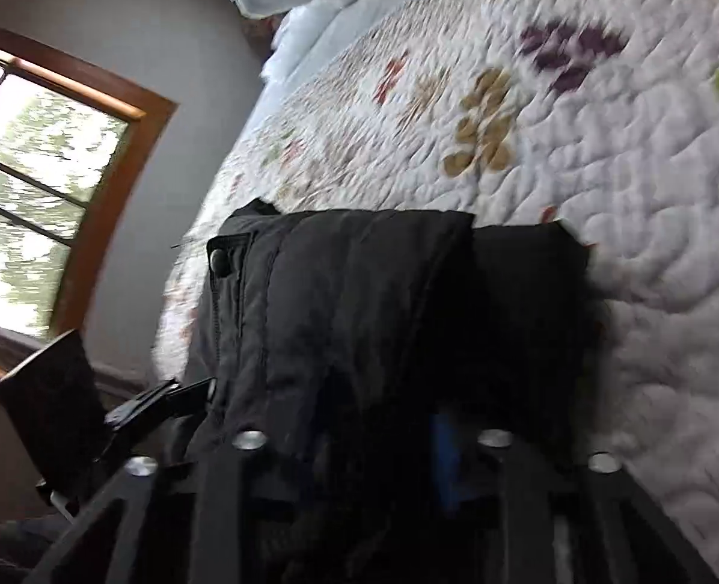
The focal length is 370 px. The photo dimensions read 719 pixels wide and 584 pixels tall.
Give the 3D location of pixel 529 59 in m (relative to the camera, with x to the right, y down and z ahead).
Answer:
(0.116, -0.158, 0.198)

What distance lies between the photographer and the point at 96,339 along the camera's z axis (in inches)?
53.34

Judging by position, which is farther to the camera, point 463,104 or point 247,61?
point 247,61

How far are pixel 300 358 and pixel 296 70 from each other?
3.462 ft

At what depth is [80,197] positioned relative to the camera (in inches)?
53.30

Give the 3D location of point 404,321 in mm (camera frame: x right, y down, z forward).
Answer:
(13, 9, 108)

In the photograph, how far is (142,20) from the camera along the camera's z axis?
136.9cm

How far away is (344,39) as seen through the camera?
655 millimetres

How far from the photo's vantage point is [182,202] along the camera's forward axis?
1597 mm

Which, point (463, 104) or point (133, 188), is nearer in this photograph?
point (463, 104)

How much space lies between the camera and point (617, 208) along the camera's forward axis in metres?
0.129

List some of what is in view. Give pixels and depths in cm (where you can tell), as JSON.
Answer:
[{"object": "pants", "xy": [360, 299], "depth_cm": 12.1}, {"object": "window", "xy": [5, 190]}]

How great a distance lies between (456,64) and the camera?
0.894 feet

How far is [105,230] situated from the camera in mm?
1388

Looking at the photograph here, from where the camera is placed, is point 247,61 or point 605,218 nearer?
point 605,218

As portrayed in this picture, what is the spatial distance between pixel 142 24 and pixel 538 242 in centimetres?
228.6

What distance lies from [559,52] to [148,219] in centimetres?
173.8

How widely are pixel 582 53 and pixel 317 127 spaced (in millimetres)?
415
